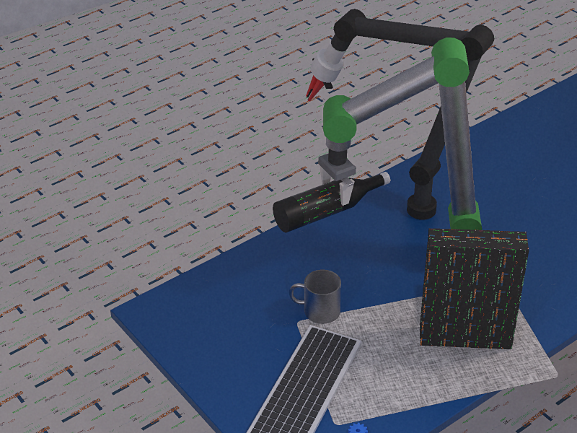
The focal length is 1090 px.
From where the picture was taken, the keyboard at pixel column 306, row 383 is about 2.4 metres away.
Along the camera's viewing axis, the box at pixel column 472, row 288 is 2.4 metres out.
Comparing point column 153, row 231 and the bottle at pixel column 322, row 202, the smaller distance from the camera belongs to the bottle at pixel column 322, row 202.
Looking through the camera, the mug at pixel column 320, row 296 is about 2.5 metres away.
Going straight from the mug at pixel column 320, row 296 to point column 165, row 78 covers 2.6 metres.
